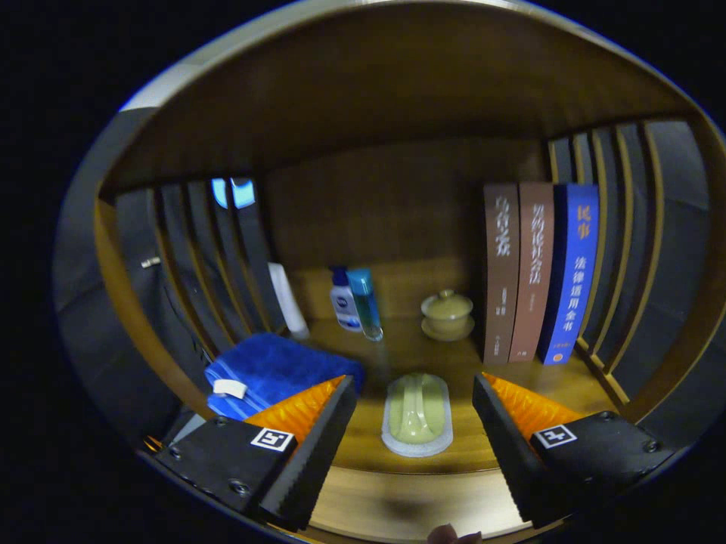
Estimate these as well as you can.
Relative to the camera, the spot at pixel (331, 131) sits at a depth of 26.5 centimetres.
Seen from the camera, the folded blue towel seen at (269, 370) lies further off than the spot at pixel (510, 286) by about 4.3 centimetres.
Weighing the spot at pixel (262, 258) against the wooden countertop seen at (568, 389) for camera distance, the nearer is the wooden countertop seen at (568, 389).
